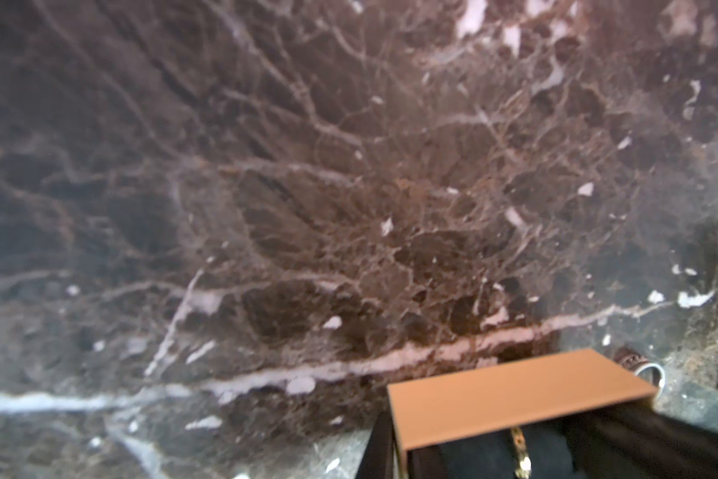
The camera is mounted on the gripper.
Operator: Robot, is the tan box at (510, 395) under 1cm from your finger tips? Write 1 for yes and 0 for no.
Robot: 0
